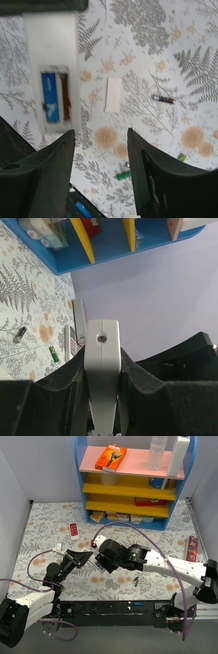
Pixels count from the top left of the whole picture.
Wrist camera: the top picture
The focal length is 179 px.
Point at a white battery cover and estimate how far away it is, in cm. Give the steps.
Location: (113, 94)
Endpoints: (112, 112), (114, 78)
Size in pixels = √((114 − 112)² + (112 − 78)²) = 34 px
Real size ≈ 6.0 cm
Depth = focal length × real size ÷ size in pixels = 179 × 6.0 ÷ 34 = 31.6 cm
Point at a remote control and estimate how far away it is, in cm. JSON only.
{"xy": [50, 50], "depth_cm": 12.6}
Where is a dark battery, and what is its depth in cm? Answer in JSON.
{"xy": [164, 99], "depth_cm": 31.8}
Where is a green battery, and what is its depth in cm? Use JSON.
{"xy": [123, 175], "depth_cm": 34.0}
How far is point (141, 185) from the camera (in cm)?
9.8
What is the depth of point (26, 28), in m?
0.120
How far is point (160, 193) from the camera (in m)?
0.065
